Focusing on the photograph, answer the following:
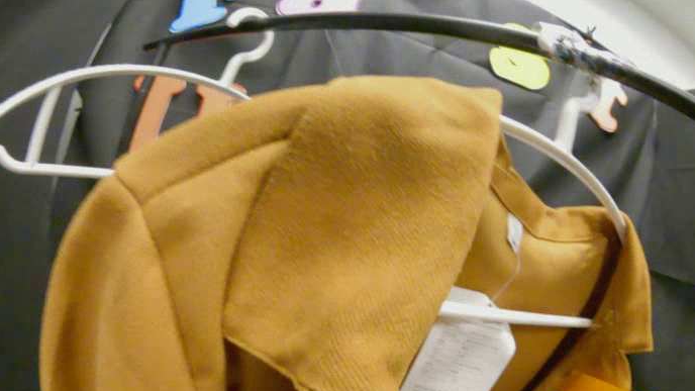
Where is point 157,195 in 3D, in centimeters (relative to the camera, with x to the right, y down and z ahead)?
(-5.0, -0.2, 7.6)

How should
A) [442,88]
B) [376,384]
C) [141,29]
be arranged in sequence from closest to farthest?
[376,384] → [442,88] → [141,29]

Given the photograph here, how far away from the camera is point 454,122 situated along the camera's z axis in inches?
3.40

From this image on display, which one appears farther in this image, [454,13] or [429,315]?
[454,13]

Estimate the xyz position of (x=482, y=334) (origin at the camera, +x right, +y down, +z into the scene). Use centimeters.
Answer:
(6.6, 7.4, 13.5)

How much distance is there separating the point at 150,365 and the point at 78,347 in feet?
0.11

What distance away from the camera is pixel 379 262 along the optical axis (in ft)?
0.26

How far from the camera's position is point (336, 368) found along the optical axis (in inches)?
2.75

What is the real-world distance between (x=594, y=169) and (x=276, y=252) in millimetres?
883

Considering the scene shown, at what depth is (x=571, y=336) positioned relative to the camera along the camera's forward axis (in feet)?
0.49

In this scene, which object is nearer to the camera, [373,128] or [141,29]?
[373,128]

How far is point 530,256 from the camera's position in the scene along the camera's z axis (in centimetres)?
14.6

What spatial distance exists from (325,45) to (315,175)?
71.9cm

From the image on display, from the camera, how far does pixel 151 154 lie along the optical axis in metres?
0.08

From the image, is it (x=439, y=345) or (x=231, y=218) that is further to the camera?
(x=439, y=345)

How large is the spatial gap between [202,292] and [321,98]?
0.223 ft

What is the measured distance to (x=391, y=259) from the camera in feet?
0.26

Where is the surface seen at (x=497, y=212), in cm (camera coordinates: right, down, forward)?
(6.8, 0.7, 13.7)

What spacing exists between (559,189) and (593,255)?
0.64 m

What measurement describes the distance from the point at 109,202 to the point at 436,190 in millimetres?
88

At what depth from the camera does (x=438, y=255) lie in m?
0.08

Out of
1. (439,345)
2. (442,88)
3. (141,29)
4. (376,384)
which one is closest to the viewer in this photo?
(376,384)

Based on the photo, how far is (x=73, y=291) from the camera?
7.1cm
